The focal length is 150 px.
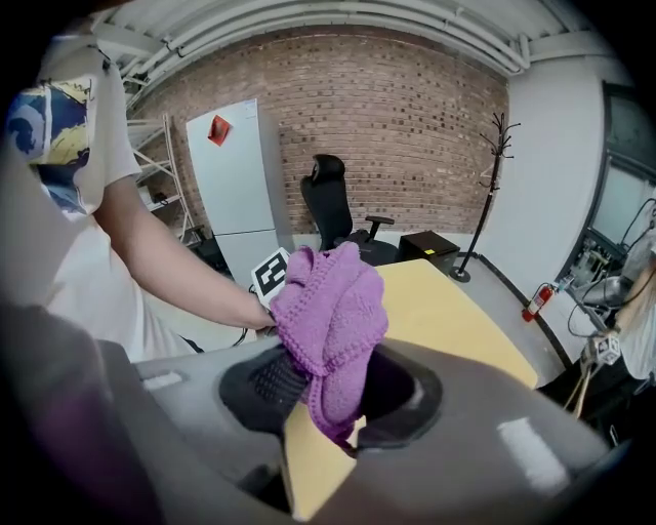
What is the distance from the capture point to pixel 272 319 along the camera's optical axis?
229mm

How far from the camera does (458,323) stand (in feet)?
1.152

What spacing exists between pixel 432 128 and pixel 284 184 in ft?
4.996

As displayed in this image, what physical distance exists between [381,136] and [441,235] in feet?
4.395

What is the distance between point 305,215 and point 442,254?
1.322 meters

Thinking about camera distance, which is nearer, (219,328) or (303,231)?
(219,328)

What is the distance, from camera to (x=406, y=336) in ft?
1.112

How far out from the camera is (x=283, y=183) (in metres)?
1.302

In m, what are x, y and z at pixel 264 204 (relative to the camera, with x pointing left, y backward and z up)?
(0.437, -0.925, 0.357)

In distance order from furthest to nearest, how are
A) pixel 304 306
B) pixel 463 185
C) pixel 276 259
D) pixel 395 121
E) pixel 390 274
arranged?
pixel 463 185 → pixel 395 121 → pixel 390 274 → pixel 276 259 → pixel 304 306

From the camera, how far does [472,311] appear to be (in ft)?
1.245

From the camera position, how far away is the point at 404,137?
44.46 inches

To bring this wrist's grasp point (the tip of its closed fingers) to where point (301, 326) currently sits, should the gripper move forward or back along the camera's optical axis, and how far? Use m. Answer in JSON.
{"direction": "back", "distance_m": 0.025}

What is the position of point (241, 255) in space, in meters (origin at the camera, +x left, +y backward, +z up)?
(0.726, -1.129, 0.029)

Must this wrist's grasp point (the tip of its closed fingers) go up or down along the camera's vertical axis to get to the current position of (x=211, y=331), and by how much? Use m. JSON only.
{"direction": "down", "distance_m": 0.563}

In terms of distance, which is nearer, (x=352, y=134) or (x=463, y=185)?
(x=352, y=134)

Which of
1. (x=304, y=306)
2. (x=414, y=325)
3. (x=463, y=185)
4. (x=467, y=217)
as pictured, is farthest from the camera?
(x=467, y=217)

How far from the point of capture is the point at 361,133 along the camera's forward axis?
3.721 ft

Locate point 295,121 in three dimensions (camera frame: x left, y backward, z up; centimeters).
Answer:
(31.9, -106.2, 120.2)

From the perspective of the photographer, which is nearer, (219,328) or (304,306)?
(304,306)

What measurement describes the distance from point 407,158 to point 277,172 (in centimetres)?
119.8

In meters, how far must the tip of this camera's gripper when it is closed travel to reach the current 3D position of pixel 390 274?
0.490

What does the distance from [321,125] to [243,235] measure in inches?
44.58

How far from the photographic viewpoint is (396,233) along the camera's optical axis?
66.27 inches

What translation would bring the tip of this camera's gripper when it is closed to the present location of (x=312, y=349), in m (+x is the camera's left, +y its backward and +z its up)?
(0.004, 0.027, 0.002)

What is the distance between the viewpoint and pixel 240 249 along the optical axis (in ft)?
3.591

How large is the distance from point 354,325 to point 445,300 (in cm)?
50.2
